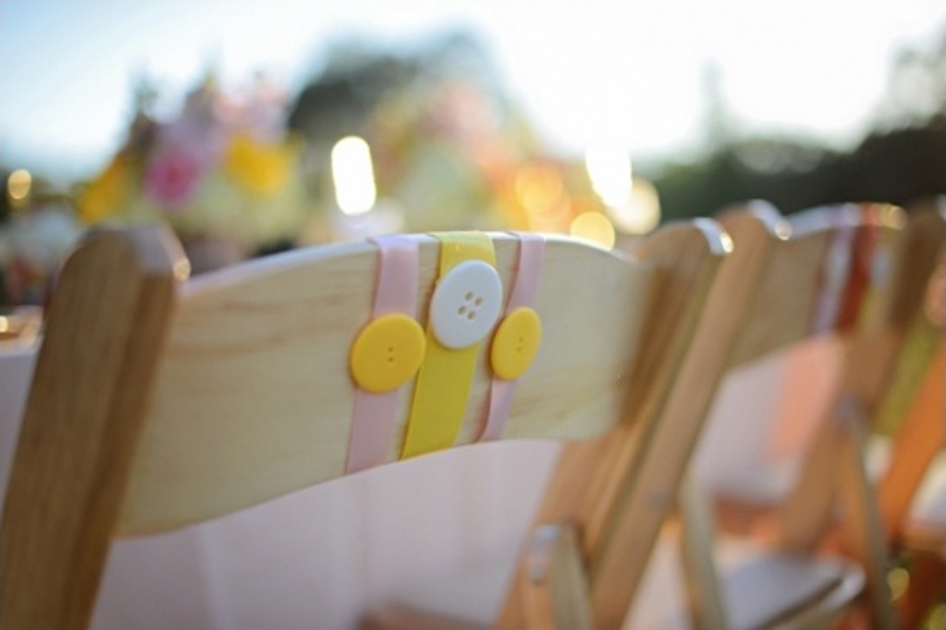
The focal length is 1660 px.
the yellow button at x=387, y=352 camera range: 37 inches.
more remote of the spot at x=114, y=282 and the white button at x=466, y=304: The white button at x=466, y=304.
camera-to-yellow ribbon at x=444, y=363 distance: 39 inches.
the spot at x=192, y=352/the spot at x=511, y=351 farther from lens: The spot at x=511, y=351.
